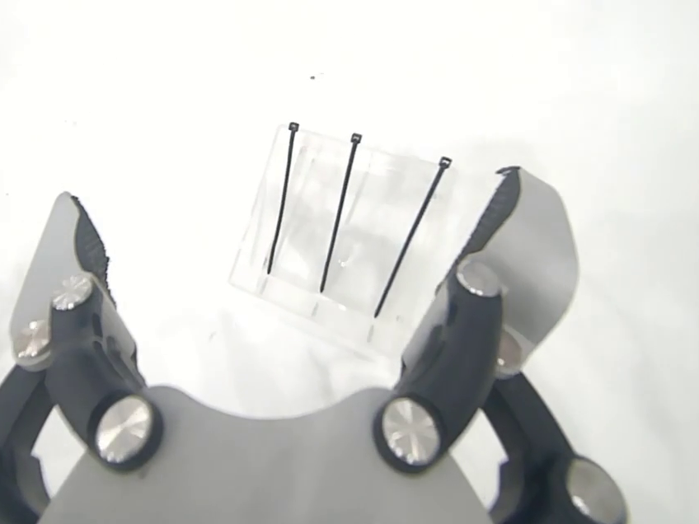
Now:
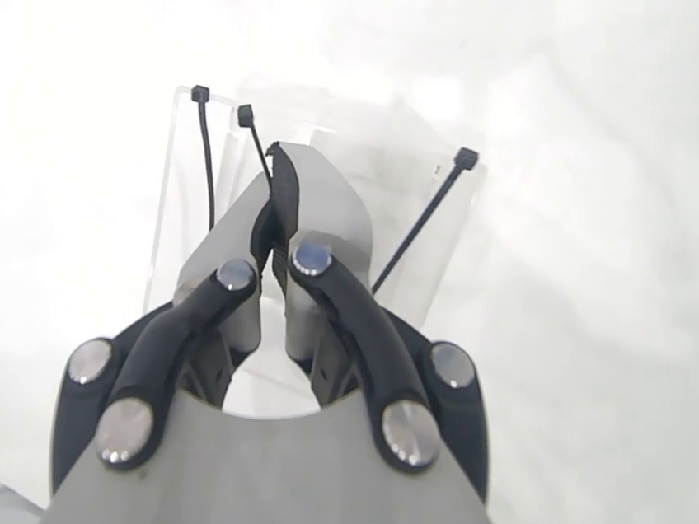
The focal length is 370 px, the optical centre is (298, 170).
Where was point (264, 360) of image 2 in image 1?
[305, 340]
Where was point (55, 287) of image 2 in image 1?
[143, 282]
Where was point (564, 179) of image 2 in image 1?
hidden
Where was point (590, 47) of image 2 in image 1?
[519, 116]
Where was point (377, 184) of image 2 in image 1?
[395, 198]
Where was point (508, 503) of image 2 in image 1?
hidden
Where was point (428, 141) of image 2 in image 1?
[428, 169]
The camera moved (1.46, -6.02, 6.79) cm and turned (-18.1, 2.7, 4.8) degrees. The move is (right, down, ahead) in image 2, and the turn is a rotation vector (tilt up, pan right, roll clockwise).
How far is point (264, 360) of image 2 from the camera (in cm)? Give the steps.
In image 1: (305, 340)
Lens distortion: small
Without the rotation = (305, 340) rotated by (18.1, -2.7, -4.8) degrees = (296, 212)
Shift in y = 212 - 360 = -148 px
Pixels from centre = 212 - 170 = 42 px
Depth = (focal length * move down - pixels from centre * move ahead) / shift = (370 * (-6.02) - 42 * 6.79) / (-148) = (-2227.4 - 285.18) / (-148) = -2512.58 / (-148) = 17.0 cm
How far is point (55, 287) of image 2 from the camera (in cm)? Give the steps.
In image 1: (143, 282)
Lens distortion: small
Without the rotation = (143, 282) rotated by (18.1, -2.7, -4.8) degrees = (135, 176)
Shift in y = 176 - 287 = -111 px
Pixels from centre = 176 - 170 = 6 px
Depth = (focal length * move down - pixels from centre * move ahead) / shift = (370 * (-6.02) - 6 * 6.79) / (-111) = (-2227.4 - 40.74) / (-111) = -2268.14 / (-111) = 20.4 cm
